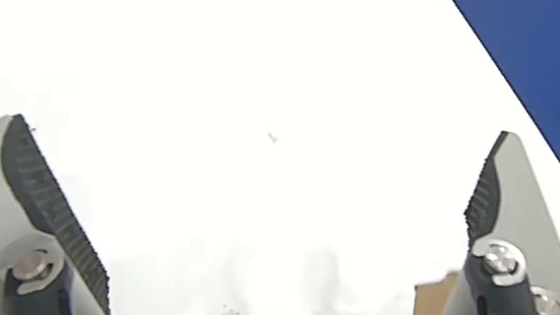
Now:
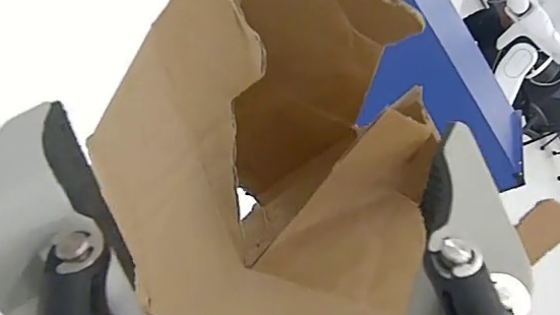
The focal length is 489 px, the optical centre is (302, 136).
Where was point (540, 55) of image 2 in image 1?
out of view
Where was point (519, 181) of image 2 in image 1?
out of view
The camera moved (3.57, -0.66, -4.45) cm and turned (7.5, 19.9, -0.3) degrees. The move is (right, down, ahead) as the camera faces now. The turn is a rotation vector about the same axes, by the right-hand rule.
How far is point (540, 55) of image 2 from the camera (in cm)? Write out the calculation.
In image 1: out of view, so can't triangulate
Estimated depth ≈ 226.4 cm
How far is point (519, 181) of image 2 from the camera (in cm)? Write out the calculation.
In image 1: out of view, so can't triangulate
Estimated depth ≈ 99.5 cm
